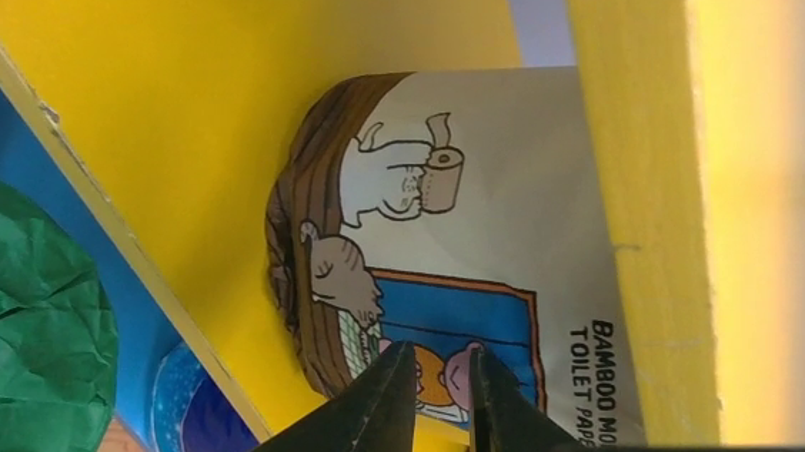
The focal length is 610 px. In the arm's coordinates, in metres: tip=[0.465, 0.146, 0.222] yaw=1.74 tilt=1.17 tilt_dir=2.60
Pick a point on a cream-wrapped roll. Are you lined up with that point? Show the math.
Cream-wrapped roll: pixel (464, 231)
Where the gripper would land if lowered straight down: (440, 356)
Error right in the image ≈ 0.000 m
Error up in the image ≈ 0.030 m
Image right, in the arm's axes = (cos(yaw), sin(yaw)) = (cos(1.74), sin(1.74)) = (-0.168, 0.986)
Image up, in the arm's axes = (-sin(yaw), cos(yaw)) = (-0.986, -0.168)
Move = error right × image right + error up × image up = 0.000 × (-0.168, 0.986) + 0.030 × (-0.986, -0.168) = (-0.030, -0.005) m
Goal = tip + move = (0.465, 0.146) + (-0.030, -0.005) = (0.435, 0.141) m
Distance to move = √((-0.030)² + (-0.005)²) = 0.030 m
Lined up (within 0.02 m)? 0.030 ≥ 0.02, so no
